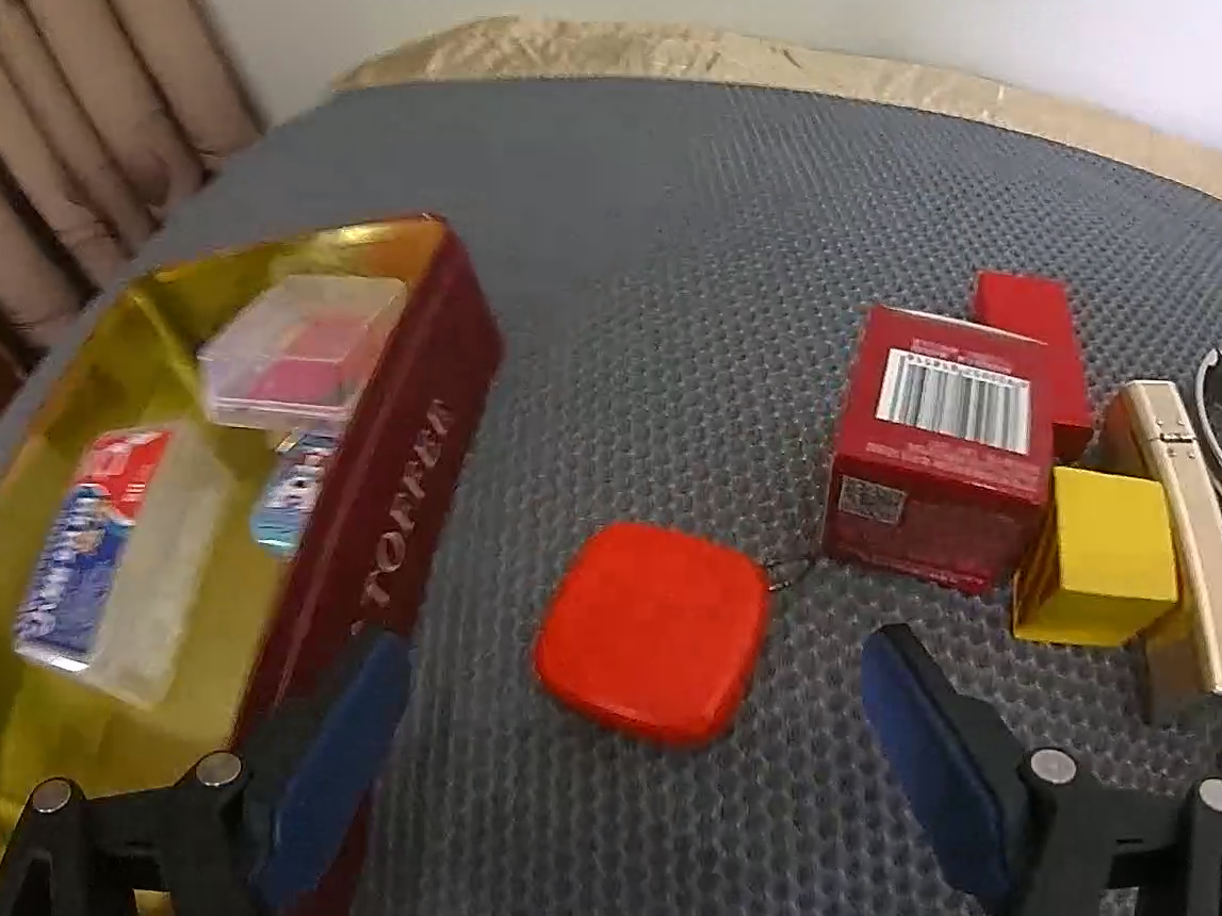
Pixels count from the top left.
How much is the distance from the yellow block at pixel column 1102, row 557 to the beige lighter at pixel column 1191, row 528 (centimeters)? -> 2.7 cm
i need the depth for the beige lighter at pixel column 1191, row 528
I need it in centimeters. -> 10.0 cm
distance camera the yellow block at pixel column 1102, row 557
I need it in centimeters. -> 10.4 cm
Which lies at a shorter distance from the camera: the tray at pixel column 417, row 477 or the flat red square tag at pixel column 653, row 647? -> the flat red square tag
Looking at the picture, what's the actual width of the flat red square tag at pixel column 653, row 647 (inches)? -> 1.7 in
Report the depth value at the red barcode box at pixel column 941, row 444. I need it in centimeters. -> 11.2 cm
